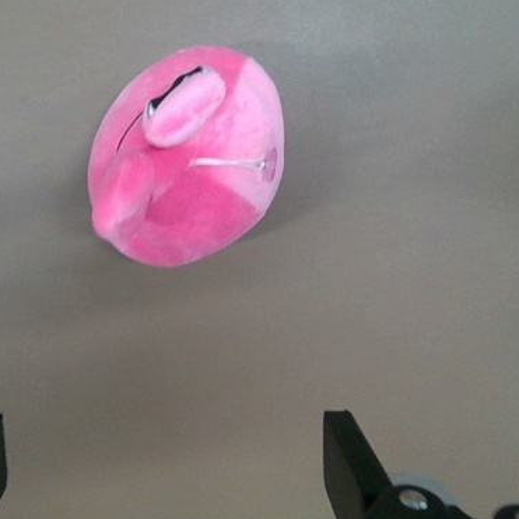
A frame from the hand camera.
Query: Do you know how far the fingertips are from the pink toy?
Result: approximately 234 millimeters
